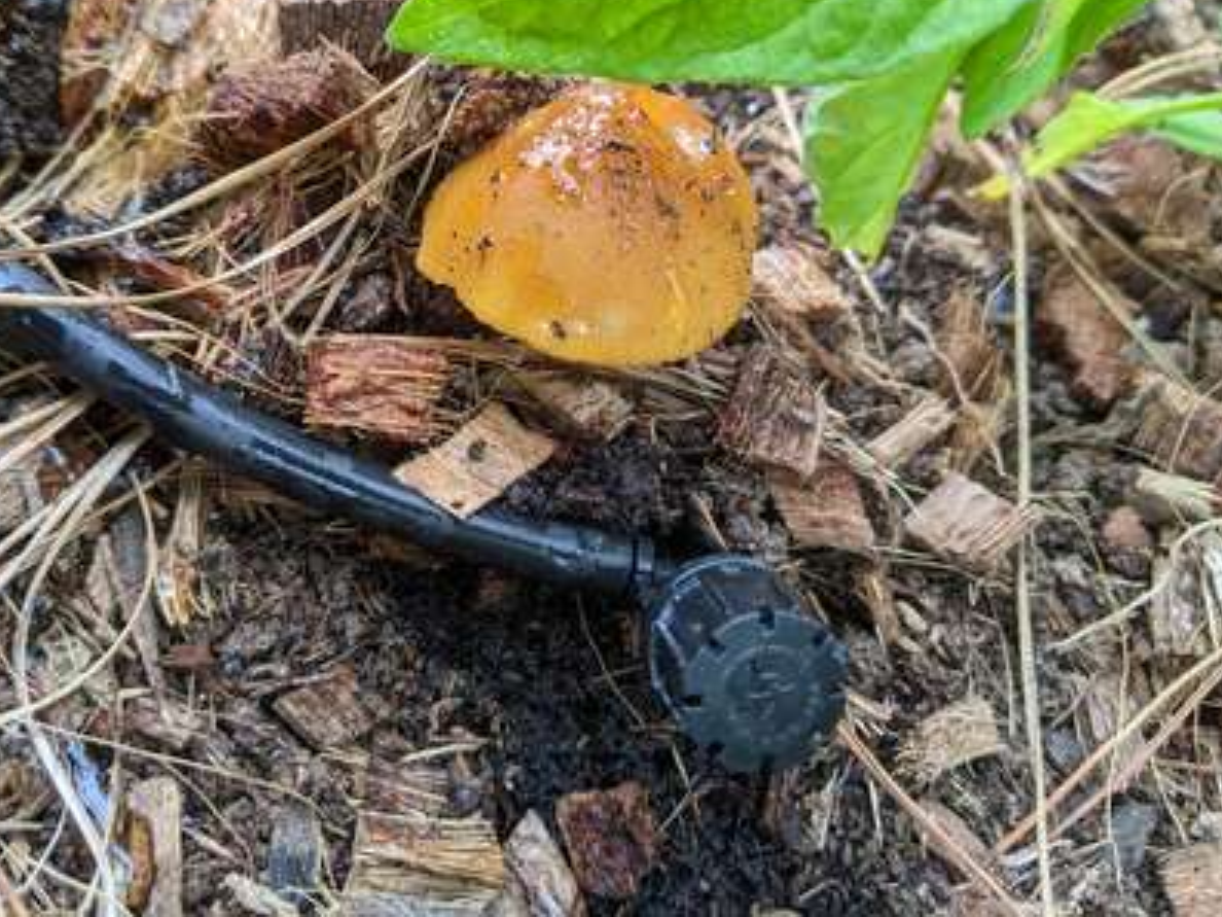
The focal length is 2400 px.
<question>Any idea how wide the mushroom is?
a: 12.9 cm
b: 3.1 cm
c: 6.3 cm
d: 1.5 cm</question>
<answer>b</answer>
<question>How much is the width of the sprinkler head?</question>
<answer>2.0 cm</answer>
<question>The piece of bark @ (282,106) and the mushroom @ (600,230): distance?
a: 3.6 cm
b: 6.6 cm</question>
<answer>a</answer>
<question>How long do you think the piece of bark @ (282,106) is?</question>
<answer>1.7 cm</answer>
<question>Judging from the image, how far is the green leaf @ (871,146) from the black irrigation hose @ (695,609)?
a: 7.3 cm
b: 1.8 cm
c: 2.9 cm
d: 4.6 cm</question>
<answer>d</answer>
